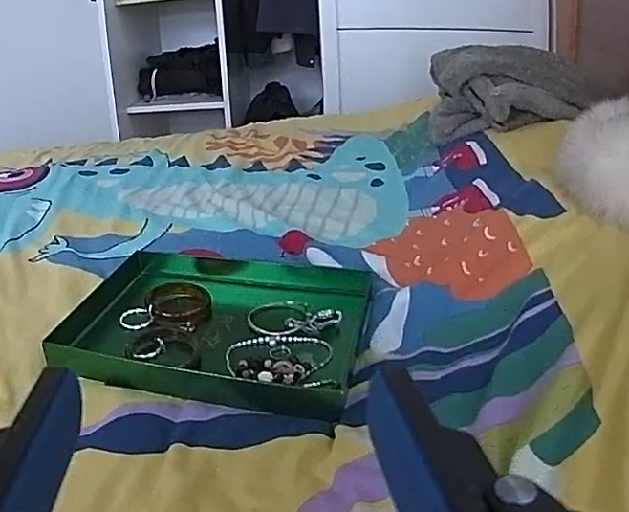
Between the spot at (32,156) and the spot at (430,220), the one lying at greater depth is the spot at (32,156).
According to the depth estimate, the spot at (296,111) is 210.5 centimeters from the camera.
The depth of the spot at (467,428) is 46.1 centimeters.
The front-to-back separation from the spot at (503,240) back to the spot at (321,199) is 27.5 centimeters.
